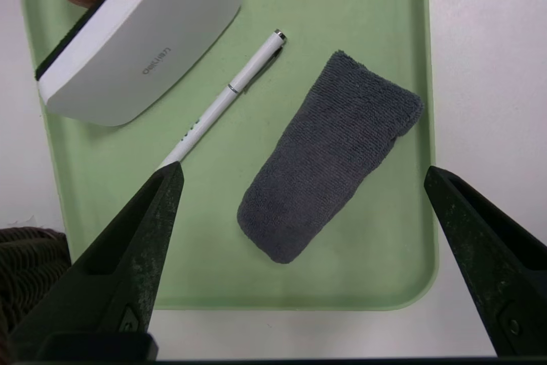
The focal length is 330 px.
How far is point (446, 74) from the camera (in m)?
0.195
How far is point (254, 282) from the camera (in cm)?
24.0
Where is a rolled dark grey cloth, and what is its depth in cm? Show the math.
Position in the image: (328, 152)
Opposite edges: (269, 256), (381, 77)
Size in pixels = √((381 - 269)² + (256 - 77)²) = 211 px
Physical size ≈ 11.6 cm
Depth = focal length × physical size / size in pixels = 330 × 11.6 / 211 = 18.1 cm
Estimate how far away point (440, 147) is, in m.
0.202
